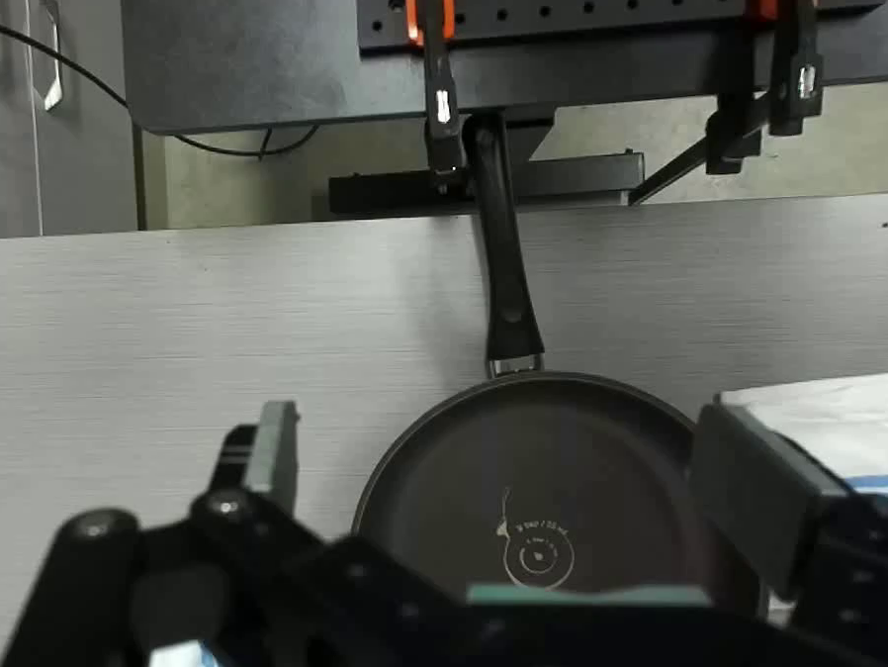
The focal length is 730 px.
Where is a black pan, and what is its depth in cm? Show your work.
Location: (528, 491)
Endpoints: (354, 527), (595, 376)
Span in pixels = sqrt((595 - 354)**2 + (527 - 376)**2) = 284 px
Actual span ~ 22.3 cm
Depth = focal length * actual span / span in pixels = 730 * 22.3 / 284 = 57.3 cm
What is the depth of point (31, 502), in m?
0.671
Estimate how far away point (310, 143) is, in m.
1.568
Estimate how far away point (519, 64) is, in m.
0.546
